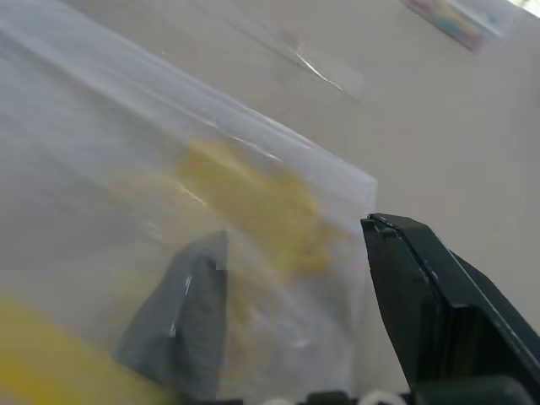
### Which one is farther, camera-wise: point column 283, row 329 or point column 410, row 236?
Point column 283, row 329.

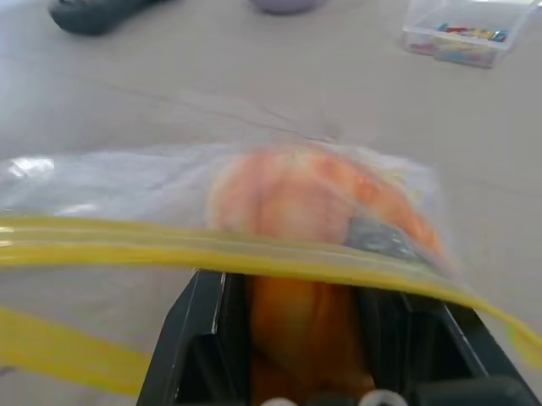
### Which one is farther, camera-wise: point column 315, row 233 or point column 237, row 125?
Point column 237, row 125.

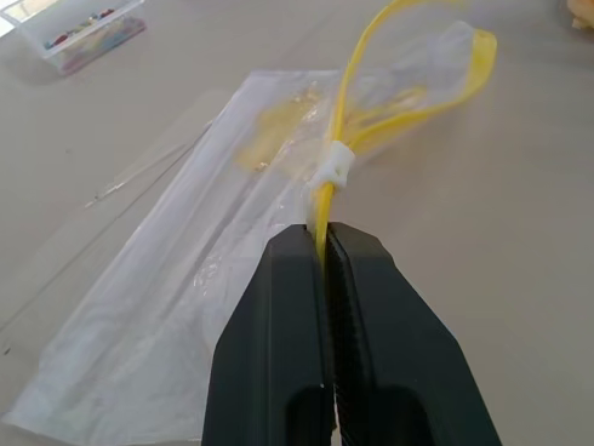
### Which one is farther, camera-wise: point column 15, row 332 or point column 159, row 175?
Point column 159, row 175.

